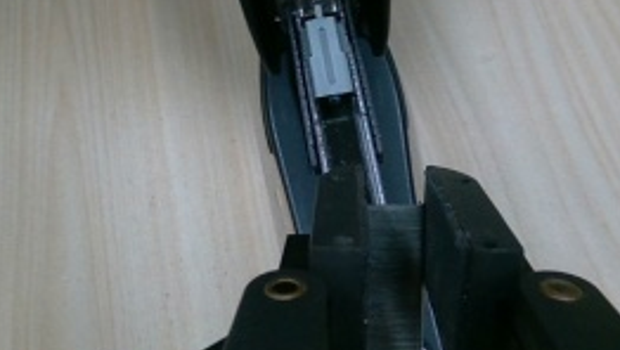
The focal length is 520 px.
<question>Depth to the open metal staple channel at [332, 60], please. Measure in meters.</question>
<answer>roughly 0.164 m</answer>
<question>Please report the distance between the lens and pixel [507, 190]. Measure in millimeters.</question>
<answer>roughly 187 mm</answer>
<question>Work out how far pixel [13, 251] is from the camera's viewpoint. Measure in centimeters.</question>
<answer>roughly 20.0 cm</answer>
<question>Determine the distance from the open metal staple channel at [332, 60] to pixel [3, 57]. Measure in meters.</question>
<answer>roughly 0.152 m</answer>
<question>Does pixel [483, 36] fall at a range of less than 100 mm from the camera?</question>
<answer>no</answer>
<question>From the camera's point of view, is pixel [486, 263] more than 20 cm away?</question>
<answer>no</answer>
